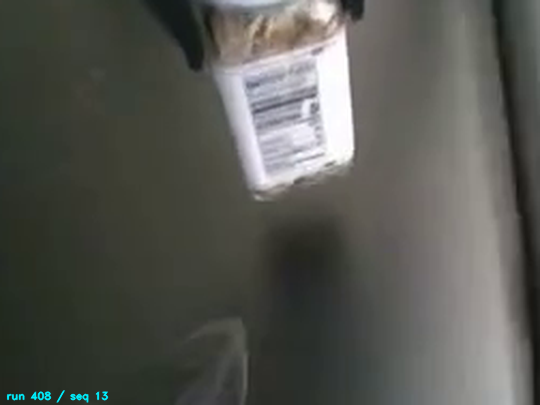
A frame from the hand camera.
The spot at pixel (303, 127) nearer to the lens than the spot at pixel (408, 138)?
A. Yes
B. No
A
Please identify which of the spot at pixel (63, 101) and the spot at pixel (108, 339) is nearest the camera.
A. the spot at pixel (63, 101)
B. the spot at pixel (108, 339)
B
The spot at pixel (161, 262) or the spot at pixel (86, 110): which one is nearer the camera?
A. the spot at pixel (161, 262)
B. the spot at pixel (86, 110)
A
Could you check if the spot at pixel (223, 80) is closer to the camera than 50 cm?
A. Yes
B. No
A
